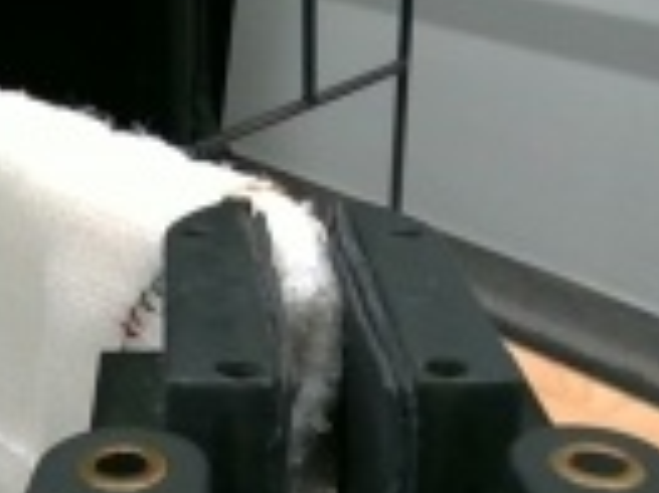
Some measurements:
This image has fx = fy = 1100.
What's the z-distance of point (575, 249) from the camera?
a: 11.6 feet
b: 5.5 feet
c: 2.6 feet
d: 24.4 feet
b: 5.5 feet
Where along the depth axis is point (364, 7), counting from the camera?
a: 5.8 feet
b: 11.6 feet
a: 5.8 feet
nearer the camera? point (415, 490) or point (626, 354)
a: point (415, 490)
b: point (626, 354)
a: point (415, 490)
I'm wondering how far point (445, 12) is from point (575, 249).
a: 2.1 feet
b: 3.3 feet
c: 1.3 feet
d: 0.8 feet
c: 1.3 feet
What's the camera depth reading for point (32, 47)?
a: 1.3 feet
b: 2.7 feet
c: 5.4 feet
c: 5.4 feet
